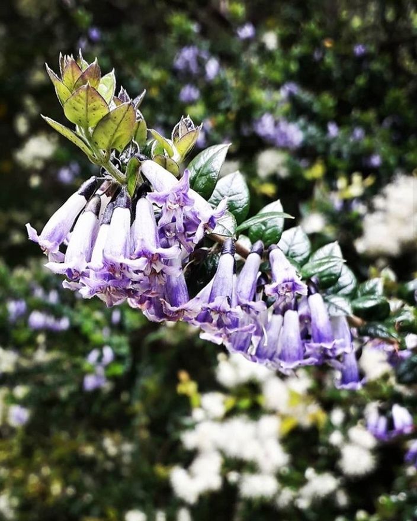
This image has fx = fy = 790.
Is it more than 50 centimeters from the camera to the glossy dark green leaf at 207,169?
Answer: No.
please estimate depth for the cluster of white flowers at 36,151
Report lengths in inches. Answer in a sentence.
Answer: The distance between the lens and the cluster of white flowers at 36,151 is 24.5 inches.
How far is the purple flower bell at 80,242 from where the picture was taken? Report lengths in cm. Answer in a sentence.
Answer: The purple flower bell at 80,242 sits 22.2 centimeters from the camera.
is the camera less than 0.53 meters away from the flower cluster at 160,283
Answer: Yes.
